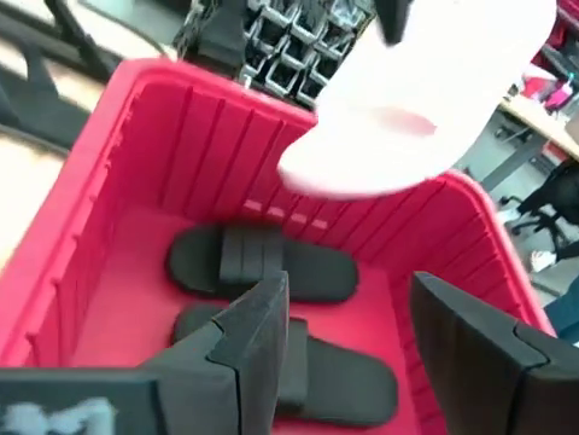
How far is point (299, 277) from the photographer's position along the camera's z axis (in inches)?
20.17

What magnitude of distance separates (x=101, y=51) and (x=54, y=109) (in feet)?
0.44

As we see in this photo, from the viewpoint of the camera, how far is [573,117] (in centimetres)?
273.2

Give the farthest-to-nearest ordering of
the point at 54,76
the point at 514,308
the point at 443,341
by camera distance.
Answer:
the point at 54,76 → the point at 514,308 → the point at 443,341

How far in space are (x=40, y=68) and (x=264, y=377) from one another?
2.116 ft

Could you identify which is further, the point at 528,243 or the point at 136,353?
the point at 528,243

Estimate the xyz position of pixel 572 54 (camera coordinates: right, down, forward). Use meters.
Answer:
(3.288, -1.886, 4.340)

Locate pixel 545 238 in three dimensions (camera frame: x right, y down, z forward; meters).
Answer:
(2.141, 0.177, 3.134)

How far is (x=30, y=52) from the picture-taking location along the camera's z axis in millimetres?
576

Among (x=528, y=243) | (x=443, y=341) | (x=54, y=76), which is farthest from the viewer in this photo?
(x=528, y=243)

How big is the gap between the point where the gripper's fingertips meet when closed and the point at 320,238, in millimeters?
452

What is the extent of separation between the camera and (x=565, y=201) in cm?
274.2

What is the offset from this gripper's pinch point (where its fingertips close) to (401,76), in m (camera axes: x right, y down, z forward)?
(0.049, -0.101, 0.118)

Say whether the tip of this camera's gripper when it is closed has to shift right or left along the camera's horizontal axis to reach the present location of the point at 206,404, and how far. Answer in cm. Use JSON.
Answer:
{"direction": "left", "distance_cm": 2.6}

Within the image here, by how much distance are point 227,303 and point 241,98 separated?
0.23 meters

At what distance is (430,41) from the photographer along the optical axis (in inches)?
8.98

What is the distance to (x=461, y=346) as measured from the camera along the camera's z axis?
7.5cm

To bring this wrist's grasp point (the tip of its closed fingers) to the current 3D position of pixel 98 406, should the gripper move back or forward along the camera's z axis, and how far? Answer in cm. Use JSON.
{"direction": "back", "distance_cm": 7.2}

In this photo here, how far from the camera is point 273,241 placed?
1.634 ft

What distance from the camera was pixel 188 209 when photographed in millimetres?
511

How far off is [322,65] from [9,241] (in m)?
2.18

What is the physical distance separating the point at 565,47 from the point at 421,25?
5498mm

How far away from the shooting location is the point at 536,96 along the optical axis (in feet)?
9.14

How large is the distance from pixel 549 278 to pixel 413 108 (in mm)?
3483

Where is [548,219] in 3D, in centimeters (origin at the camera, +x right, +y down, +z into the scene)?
(206.5, 1.5, 299.5)

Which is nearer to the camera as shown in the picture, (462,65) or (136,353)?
(462,65)

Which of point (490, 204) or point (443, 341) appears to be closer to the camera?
point (443, 341)
